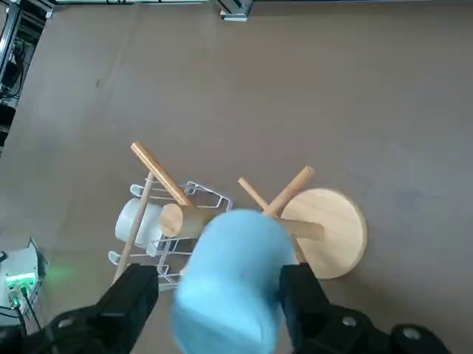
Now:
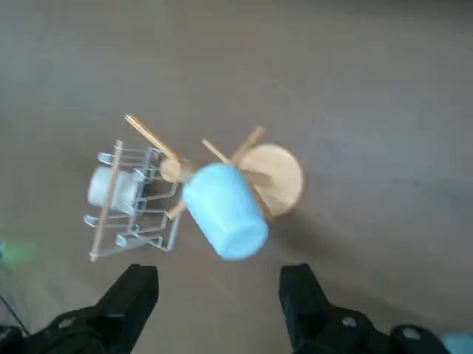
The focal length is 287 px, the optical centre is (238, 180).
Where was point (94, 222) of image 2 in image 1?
[117, 259]
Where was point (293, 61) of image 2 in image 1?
[359, 89]
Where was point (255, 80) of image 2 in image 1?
[310, 110]
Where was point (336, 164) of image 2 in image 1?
[413, 220]
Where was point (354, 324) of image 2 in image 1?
on the gripper
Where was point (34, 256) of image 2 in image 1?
[70, 281]
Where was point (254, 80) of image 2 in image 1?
[309, 111]
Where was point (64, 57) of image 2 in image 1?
[123, 88]
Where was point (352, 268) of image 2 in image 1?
out of view
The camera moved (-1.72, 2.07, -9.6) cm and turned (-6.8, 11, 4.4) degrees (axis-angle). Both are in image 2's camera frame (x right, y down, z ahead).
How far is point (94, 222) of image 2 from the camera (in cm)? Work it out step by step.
In image 1: (117, 259)
Lens distortion: small
Corrected for the turn = (117, 259) rotated by (6.8, -11, -4.4) degrees = (56, 241)
Disparity in x = 56 - 94 = -38 px
Pixels from centre = 56 - 238 = -182 px
Depth = (focal length * move right - pixels from centre * move ahead) / disparity = (287 * (-1.72) - (-182) * (-9.6)) / (-38) = (-493.64 - 1747.2) / (-38) = -2240.84 / (-38) = 59.0 cm
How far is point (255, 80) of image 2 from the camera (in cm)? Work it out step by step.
In image 1: (310, 110)
Lens distortion: small
Corrected for the turn = (310, 110) rotated by (6.8, -11, -4.4) degrees = (248, 72)
Disparity in y = 72 - 80 = -8 px, too small to triangulate
Estimated depth ≈ 62.4 cm
